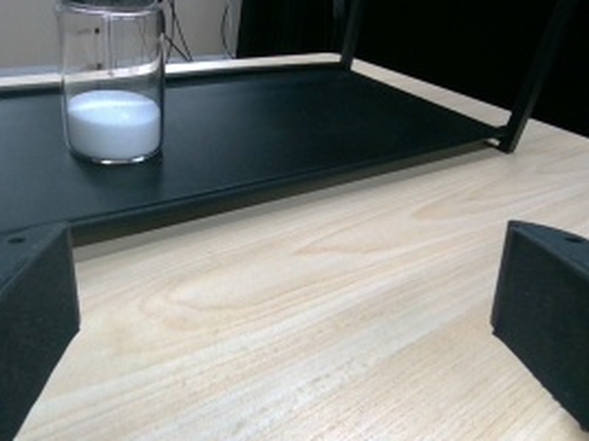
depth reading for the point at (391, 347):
7.6 inches.
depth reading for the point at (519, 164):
15.1 inches.
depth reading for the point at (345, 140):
13.7 inches.
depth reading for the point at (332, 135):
13.9 inches.
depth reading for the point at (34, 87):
13.4 inches.
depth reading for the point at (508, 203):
12.6 inches.
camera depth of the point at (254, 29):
57.9 inches.
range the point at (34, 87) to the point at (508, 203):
13.6 inches.
